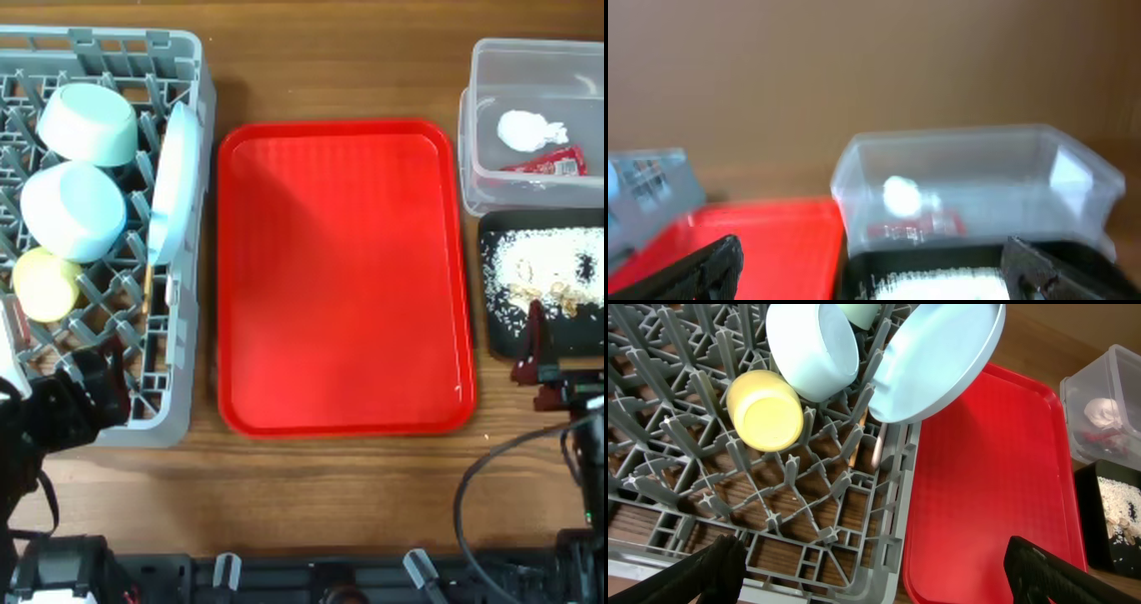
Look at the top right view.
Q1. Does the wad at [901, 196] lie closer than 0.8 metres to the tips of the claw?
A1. yes

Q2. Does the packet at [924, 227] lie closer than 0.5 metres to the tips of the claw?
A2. yes

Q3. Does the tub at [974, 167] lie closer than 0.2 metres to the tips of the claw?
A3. no

